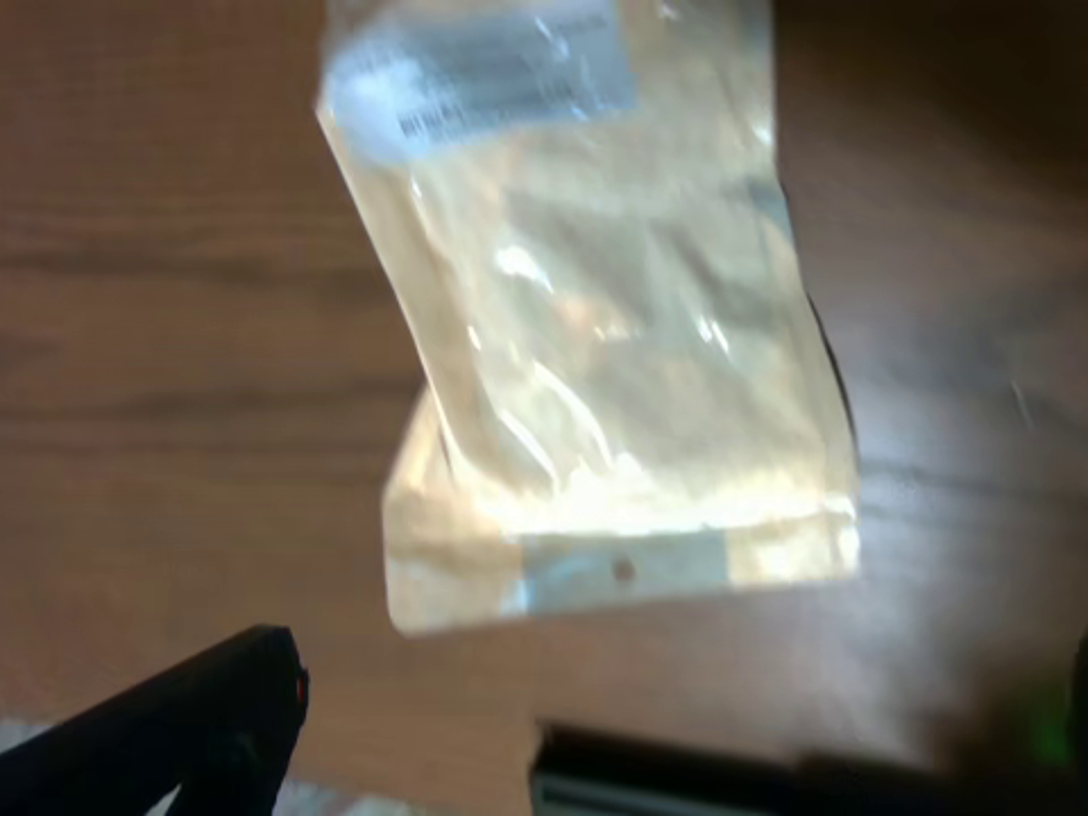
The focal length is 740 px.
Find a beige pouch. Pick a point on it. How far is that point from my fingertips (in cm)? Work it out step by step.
Where the fingertips would meet: pixel (640, 670), depth ~ 9.5 cm
Beige pouch: pixel (626, 468), depth ~ 22.5 cm
Forward = object depth - fingertip depth = 22.5 - 9.5 = 13.0 cm
Right of the fingertips ~ -0.5 cm
Down from the fingertips ~ -1.6 cm
Total distance = sqrt(forward**2 + right**2 + down**2) = sqrt(13.0**2 + (-0.5)**2 + (-1.6)**2) = 13.1 cm
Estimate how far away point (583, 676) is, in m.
0.296
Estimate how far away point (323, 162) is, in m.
0.254
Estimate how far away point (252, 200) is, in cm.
26.7
